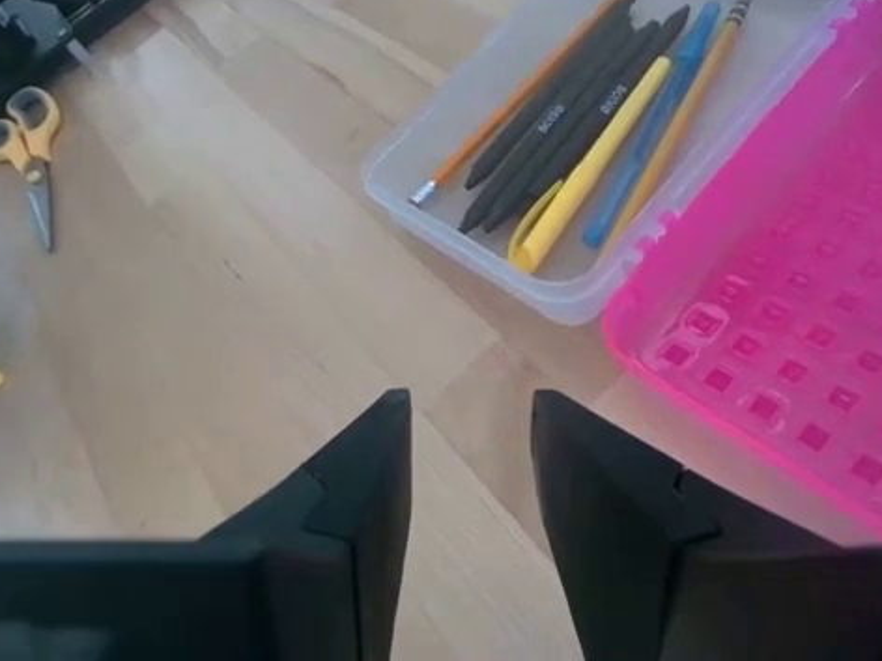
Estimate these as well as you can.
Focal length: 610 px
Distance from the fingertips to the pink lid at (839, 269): 18.9 centimetres.
